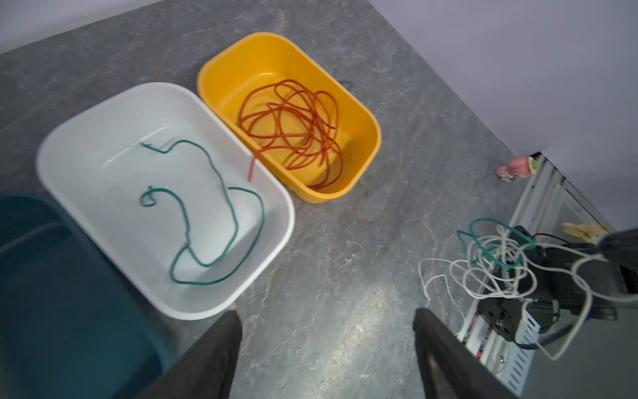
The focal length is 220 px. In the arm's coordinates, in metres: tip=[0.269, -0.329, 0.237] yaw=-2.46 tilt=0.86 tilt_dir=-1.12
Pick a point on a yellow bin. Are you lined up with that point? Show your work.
Yellow bin: pixel (264, 59)
Where the gripper would land if lowered vertically: (276, 301)
Gap right in the picture: about -0.047 m
Gap up in the picture: about 0.337 m
Picture right, in the arm's axes = (cos(yaw), sin(yaw)) = (cos(-2.46), sin(-2.46)) = (-0.777, -0.630)
Picture up, in the arm's axes = (-sin(yaw), cos(yaw)) = (0.630, -0.777)
Move = gap right * picture right + gap up * picture up = -0.047 * (-0.777, -0.630) + 0.337 * (0.630, -0.777) = (0.249, -0.232) m
Goal = tip + move = (0.269, -0.329) + (0.249, -0.232) = (0.518, -0.561) m
Distance to move = sqrt(0.249^2 + (-0.232)^2) = 0.340 m
Lined up (within 0.02 m)? 0.340 >= 0.02, so no
